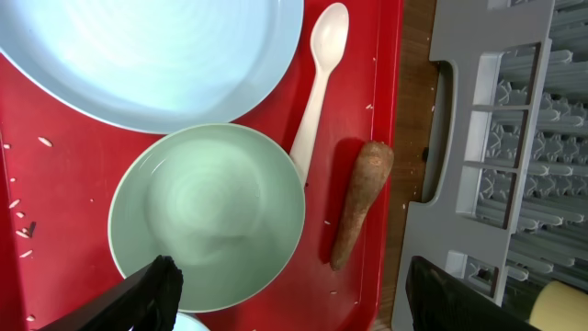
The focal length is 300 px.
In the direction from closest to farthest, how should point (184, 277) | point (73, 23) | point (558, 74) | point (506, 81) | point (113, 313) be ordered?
1. point (113, 313)
2. point (73, 23)
3. point (184, 277)
4. point (506, 81)
5. point (558, 74)

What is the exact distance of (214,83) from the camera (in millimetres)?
212

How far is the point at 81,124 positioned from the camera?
182 millimetres

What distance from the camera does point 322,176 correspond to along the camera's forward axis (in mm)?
268

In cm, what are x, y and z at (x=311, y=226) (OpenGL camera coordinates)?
(1.6, -5.4, -27.1)

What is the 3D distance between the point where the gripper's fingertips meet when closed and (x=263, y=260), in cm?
12.8

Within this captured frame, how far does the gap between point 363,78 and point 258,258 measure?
0.183 metres

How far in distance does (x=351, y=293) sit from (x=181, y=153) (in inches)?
8.68

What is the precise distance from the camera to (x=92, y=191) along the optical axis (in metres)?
0.190

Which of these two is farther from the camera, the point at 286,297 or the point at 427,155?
the point at 427,155

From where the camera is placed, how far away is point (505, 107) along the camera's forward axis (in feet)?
0.826

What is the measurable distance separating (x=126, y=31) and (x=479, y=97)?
28.9 cm

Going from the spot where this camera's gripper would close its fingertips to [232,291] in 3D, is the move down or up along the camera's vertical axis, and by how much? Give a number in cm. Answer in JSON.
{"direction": "down", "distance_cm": 5.1}

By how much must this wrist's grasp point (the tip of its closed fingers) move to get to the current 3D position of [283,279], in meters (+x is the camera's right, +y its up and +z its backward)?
(-0.009, -0.067, -0.170)

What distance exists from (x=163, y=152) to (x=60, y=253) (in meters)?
0.092

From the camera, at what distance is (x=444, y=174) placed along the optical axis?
298mm

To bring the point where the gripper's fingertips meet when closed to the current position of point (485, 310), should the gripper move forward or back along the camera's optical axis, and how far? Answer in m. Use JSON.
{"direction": "back", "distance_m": 0.035}

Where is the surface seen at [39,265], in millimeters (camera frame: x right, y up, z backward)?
(-158, -61, -183)

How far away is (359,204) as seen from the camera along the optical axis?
0.266 meters

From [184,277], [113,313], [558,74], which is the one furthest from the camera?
[558,74]

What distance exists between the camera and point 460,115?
0.285 m

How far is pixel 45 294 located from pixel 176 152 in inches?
4.74

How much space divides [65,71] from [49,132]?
0.125 ft

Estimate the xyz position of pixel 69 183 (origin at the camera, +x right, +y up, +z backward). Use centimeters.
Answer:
(-14.0, -1.0, -18.4)

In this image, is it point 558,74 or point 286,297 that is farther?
point 558,74

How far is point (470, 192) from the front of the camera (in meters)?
0.284

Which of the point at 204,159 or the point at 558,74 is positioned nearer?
the point at 204,159
